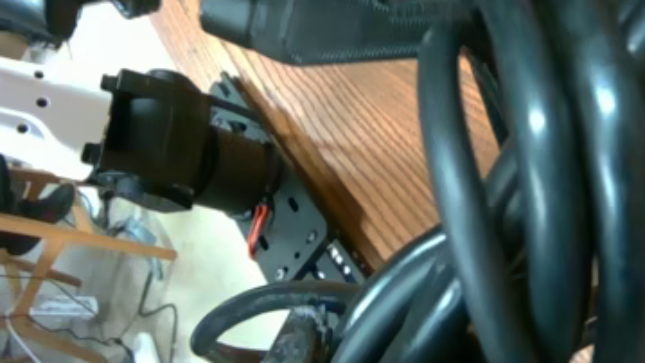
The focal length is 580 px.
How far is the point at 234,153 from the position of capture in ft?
1.463

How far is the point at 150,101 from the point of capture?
0.390 meters

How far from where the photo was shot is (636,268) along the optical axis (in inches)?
2.30

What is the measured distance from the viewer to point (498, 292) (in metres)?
0.063

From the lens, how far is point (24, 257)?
2.211 meters

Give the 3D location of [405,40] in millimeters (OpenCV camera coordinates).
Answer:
(13, -21, 86)

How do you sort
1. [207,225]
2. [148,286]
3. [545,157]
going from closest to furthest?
1. [545,157]
2. [207,225]
3. [148,286]

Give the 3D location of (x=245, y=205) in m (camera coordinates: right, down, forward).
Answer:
(-0.058, 0.018, 0.465)

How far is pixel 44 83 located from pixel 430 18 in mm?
336

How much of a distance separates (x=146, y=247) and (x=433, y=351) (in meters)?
2.111

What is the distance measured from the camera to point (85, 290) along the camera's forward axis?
242.2 centimetres

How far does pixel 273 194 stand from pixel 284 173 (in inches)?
0.75

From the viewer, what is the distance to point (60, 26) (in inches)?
2.84

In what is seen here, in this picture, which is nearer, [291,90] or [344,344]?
[344,344]

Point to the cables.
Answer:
[568, 164]

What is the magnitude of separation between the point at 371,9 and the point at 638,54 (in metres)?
0.038

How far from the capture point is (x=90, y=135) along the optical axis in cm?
37.3

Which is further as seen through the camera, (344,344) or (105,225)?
(105,225)
